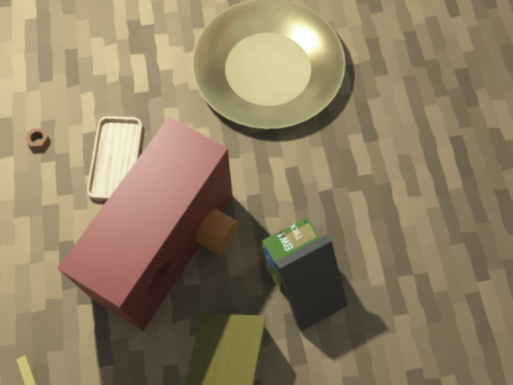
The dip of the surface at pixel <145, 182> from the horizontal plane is 0 degrees.
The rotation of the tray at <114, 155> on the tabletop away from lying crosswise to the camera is 87 degrees.
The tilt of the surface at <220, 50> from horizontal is 22 degrees.
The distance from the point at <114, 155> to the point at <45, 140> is 0.092 meters.
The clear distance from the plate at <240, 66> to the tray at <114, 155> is 0.088 meters.
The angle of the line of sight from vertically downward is 22 degrees.
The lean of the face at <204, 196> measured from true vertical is 0 degrees.
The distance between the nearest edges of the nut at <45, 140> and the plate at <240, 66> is 0.206 meters.
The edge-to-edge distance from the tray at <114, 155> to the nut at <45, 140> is 0.062 meters.
